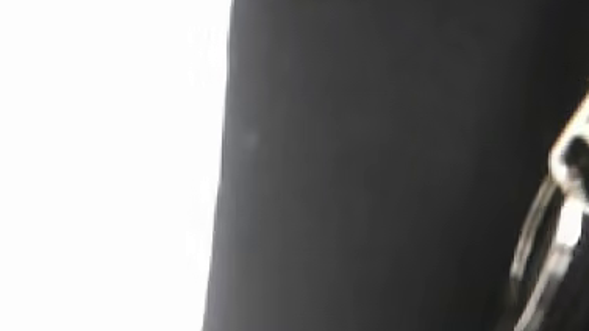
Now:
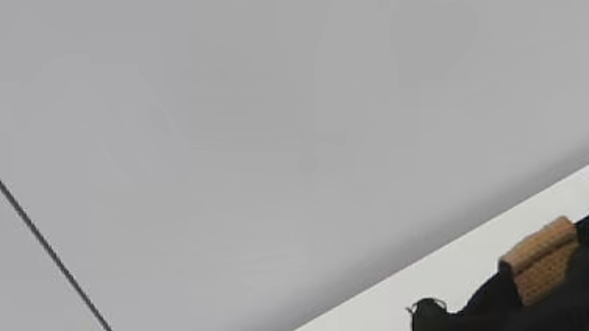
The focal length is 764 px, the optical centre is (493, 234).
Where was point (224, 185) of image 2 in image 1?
out of view
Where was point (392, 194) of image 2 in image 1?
out of view
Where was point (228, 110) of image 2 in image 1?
out of view
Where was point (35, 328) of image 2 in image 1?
out of view
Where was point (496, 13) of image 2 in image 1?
out of view
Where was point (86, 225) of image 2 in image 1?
out of view
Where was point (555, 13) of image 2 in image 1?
out of view
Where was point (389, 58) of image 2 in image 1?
out of view
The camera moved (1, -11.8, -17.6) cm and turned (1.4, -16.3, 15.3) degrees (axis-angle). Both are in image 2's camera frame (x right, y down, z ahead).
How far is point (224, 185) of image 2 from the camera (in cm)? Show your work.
Match in image 1: out of view, so can't triangulate
Estimated depth: about 52.4 cm
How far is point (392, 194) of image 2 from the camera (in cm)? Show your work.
Match in image 1: out of view, so can't triangulate
Estimated depth: about 61.6 cm
